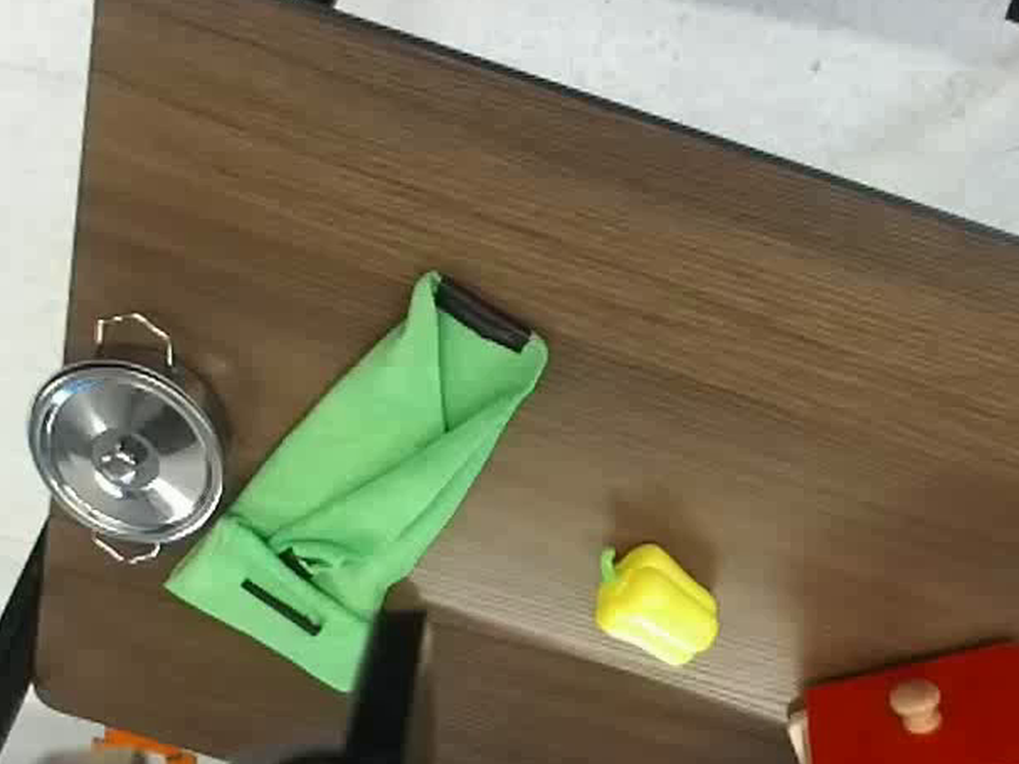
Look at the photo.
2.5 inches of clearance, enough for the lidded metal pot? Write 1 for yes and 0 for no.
0

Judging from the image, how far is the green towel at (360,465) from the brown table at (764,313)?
8.4 inches.

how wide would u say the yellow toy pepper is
2.6 inches.

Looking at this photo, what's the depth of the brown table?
22.3 inches.

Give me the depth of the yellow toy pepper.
24.6 inches.

